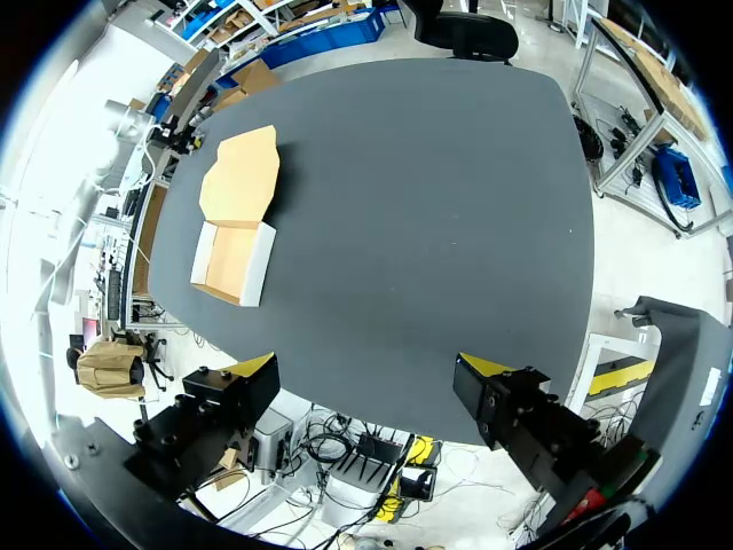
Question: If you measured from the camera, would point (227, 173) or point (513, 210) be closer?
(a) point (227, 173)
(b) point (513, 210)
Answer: (b)

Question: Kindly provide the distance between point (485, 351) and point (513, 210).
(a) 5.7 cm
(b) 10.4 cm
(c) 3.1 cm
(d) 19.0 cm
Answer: (d)

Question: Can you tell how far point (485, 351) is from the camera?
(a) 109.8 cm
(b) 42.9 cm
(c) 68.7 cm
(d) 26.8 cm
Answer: (d)

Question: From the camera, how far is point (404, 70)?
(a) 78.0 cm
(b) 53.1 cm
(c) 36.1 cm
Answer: (c)

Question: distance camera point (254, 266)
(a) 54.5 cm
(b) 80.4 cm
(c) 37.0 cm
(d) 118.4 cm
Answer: (c)

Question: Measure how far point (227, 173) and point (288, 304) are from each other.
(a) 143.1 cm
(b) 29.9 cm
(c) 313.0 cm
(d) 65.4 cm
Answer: (b)

